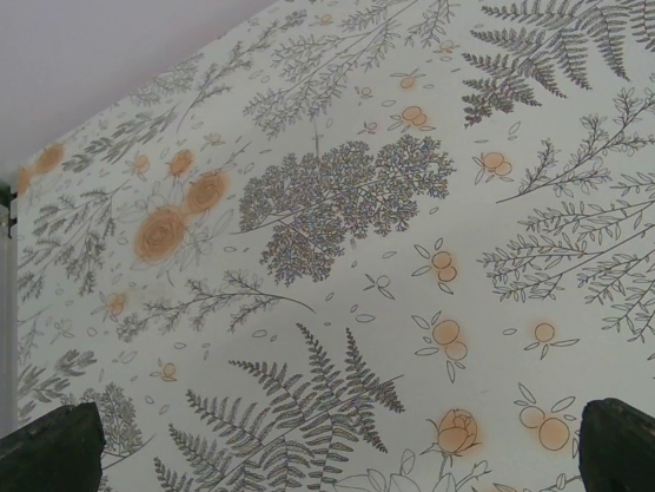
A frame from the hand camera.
* **which nearer point (489, 302) or point (260, 41):** point (489, 302)
* **3D dist point (587, 120) to point (260, 41):** 9.3 inches
* **depth to point (546, 14):** 11.5 inches
